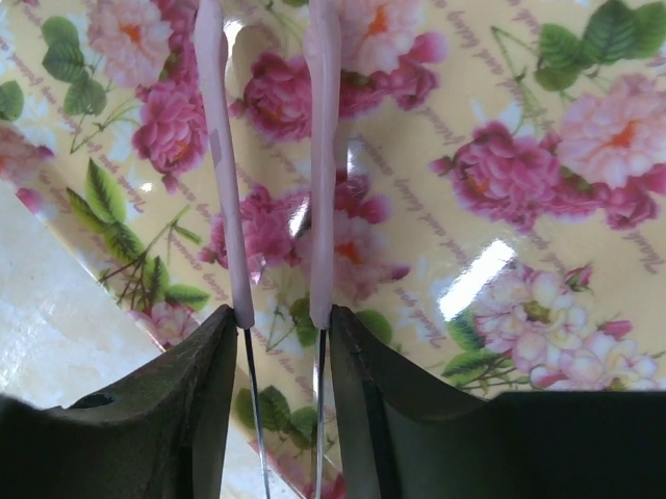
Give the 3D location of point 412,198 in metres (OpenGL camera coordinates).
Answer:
(0.026, 0.017, -0.150)

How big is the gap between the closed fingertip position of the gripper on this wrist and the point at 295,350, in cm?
2.6

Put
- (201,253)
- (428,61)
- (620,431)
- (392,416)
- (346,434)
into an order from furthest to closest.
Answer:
1. (201,253)
2. (428,61)
3. (346,434)
4. (392,416)
5. (620,431)

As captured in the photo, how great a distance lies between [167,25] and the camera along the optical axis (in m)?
0.15

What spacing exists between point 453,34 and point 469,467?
0.13 m

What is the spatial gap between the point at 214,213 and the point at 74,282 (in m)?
0.07

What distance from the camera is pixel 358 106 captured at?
146 mm

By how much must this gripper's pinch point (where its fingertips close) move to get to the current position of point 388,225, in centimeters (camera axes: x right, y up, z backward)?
(3.4, 3.0, -0.5)

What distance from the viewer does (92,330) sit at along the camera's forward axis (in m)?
0.18

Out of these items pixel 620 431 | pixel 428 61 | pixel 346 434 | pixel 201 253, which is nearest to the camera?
pixel 620 431

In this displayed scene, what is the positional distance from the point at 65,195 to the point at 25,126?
0.03 metres

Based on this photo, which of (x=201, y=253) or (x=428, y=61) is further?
(x=201, y=253)

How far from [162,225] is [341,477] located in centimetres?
12.0

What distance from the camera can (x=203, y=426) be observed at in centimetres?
8.1

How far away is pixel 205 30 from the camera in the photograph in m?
0.14

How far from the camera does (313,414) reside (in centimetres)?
17.4

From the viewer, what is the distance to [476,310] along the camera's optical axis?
0.512 feet

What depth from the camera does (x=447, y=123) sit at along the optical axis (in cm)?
14.5

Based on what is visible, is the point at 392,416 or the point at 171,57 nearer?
the point at 392,416

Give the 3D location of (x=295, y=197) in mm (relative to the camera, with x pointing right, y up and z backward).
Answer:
(-13, 18, -155)

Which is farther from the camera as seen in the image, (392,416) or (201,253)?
(201,253)

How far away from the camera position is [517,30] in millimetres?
138

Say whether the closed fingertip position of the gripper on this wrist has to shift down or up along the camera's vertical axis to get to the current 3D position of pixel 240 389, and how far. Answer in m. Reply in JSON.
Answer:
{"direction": "down", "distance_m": 0.032}

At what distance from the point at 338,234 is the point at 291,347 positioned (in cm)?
4.7

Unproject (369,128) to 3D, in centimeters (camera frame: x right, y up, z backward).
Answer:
(1.2, 3.9, -14.7)

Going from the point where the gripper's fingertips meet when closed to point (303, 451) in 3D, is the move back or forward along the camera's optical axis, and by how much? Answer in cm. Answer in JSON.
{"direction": "forward", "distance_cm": 2.5}

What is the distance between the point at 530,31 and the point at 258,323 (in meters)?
0.13
